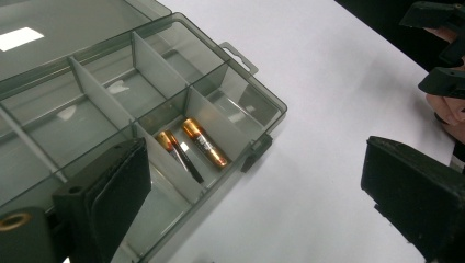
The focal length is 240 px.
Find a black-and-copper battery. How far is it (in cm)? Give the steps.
Position in the image: (165, 138)
Endpoints: (161, 133), (200, 174)
Size in the image = √((200 − 161)² + (174 − 133)²) = 57 px
True size ≈ 4.4 cm
Depth = focal length × true size / size in the image = 240 × 4.4 / 57 = 18.5 cm
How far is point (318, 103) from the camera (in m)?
0.268
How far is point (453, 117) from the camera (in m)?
0.272
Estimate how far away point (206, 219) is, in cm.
17.4
